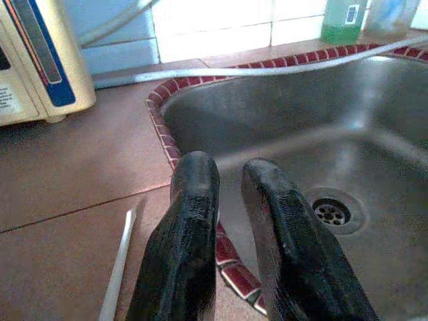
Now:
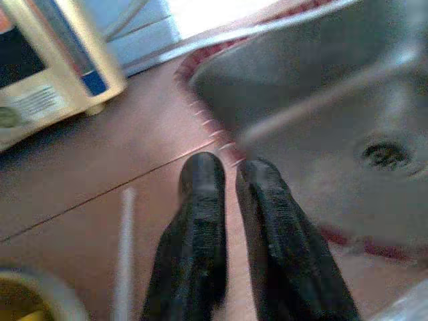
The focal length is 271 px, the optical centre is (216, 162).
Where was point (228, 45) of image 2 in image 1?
[206, 80]
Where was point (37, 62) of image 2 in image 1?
[2, 60]
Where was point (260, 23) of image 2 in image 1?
[239, 67]
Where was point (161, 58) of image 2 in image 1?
[137, 78]
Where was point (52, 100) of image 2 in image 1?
[7, 102]
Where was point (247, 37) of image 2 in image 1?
[226, 76]
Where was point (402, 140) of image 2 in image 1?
[345, 198]
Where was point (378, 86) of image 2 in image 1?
[330, 144]
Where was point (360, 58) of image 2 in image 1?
[319, 116]
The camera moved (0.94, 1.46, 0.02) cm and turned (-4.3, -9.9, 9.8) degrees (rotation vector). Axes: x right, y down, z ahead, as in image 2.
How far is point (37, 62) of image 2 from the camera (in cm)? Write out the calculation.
Match in image 1: (2, 60)
Lens distortion: small
Corrected for the turn = (2, 60) rotated by (4.3, 9.9, -9.8) degrees = (51, 81)
Parallax in y = 81 - 62 = 19 px
Pixels from centre = 81 - 162 = -81 px
Depth = (focal length * move down - pixels from centre * move ahead) / parallax = (271 * 1.46 - (-81) * 0.02) / 19 = (395.66 - (-1.62)) / 19 = 397.28 / 19 = 20.9 cm
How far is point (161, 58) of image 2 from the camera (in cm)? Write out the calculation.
Match in image 1: (137, 78)
Lens distortion: small
Corrected for the turn = (137, 78) rotated by (4.3, 9.9, -9.8) degrees = (170, 70)
Parallax in y = 70 - 58 = 12 px
Pixels from centre = 70 - 162 = -92 px
Depth = (focal length * move down - pixels from centre * move ahead) / parallax = (271 * 1.46 - (-92) * 0.02) / 12 = (395.66 - (-1.84)) / 12 = 397.5 / 12 = 33.1 cm
